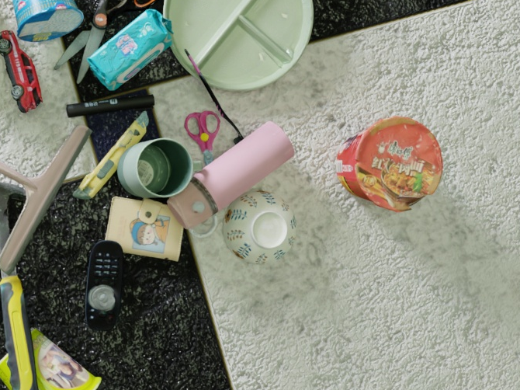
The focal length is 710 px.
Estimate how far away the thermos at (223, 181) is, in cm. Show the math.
Edge pixels: (173, 217), (286, 135)
Physical size across the view ≈ 20.6 cm
Apparent size = √((286 - 173)² + (217 - 135)²) = 140 px
Depth = focal length × physical size / apparent size = 710 × 20.6 / 140 = 104.5 cm
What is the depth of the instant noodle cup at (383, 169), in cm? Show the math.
Edge pixels: (336, 164), (442, 163)
Physical size across the view ≈ 16.1 cm
Apparent size = √((442 - 336)² + (164 - 163)²) = 106 px
Depth = focal length × physical size / apparent size = 710 × 16.1 / 106 = 107.8 cm
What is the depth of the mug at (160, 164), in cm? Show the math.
Edge pixels: (117, 169), (193, 169)
Physical size across the view ≈ 11.0 cm
Apparent size = 193 - 117 = 76 px
Depth = focal length × physical size / apparent size = 710 × 11.0 / 76 = 102.8 cm
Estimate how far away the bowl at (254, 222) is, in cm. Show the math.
Edge pixels: (258, 189), (258, 264)
Physical size across the view ≈ 11.2 cm
Apparent size = 264 - 189 = 75 px
Depth = focal length × physical size / apparent size = 710 × 11.2 / 75 = 106.0 cm
